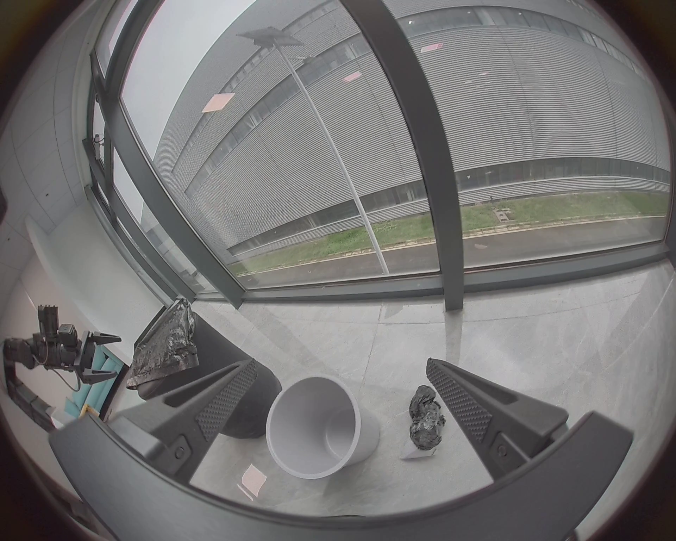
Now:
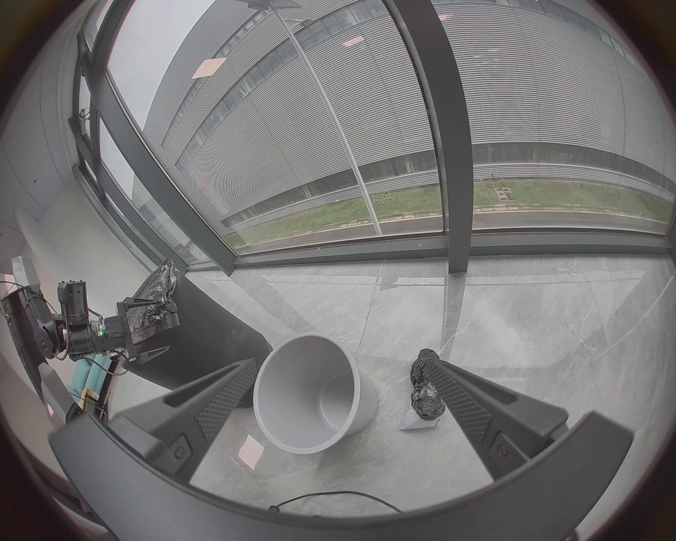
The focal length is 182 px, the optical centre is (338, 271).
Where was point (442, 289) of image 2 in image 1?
[439, 326]
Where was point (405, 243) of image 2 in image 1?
[404, 283]
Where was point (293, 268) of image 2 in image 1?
[299, 304]
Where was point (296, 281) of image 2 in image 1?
[302, 318]
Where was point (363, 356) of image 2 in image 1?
[366, 391]
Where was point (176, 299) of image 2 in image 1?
[195, 341]
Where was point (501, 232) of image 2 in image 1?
[495, 268]
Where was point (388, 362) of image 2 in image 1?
[389, 397]
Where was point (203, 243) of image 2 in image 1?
[209, 274]
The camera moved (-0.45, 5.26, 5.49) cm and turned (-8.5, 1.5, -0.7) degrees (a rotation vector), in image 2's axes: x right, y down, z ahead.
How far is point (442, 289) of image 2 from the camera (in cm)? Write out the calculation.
Match in image 1: (439, 326)
Lens distortion: too large to triangulate
Depth ~ 54.9 cm
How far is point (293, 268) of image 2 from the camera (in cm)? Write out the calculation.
Match in image 1: (299, 304)
Lens distortion: small
With the camera's turn undone = (299, 304) rotated by (8.5, -1.5, 0.7) degrees = (294, 276)
Disparity in y = 276 - 268 = 8 px, too small to triangulate
Depth ~ 97.9 cm
